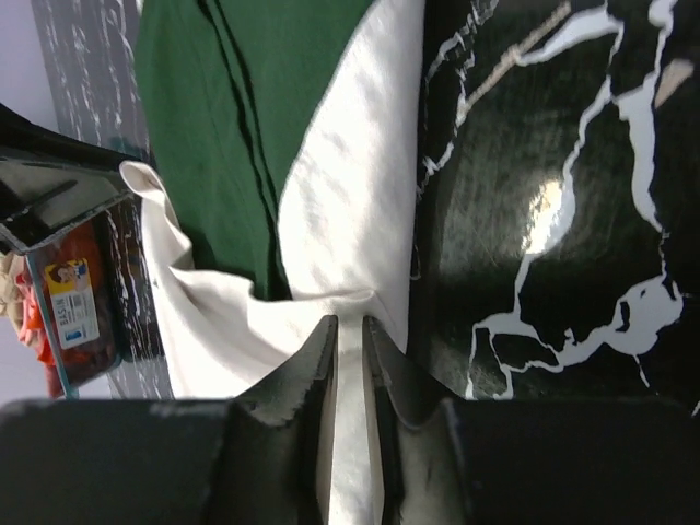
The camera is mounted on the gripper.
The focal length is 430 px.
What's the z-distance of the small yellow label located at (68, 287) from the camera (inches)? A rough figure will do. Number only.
22

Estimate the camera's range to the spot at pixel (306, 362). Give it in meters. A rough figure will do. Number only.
0.10

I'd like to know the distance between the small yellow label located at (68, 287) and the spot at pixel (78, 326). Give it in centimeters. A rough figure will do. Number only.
6

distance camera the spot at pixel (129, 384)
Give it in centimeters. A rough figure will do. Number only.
69

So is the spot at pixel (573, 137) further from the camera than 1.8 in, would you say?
yes

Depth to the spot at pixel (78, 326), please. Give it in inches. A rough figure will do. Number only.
23

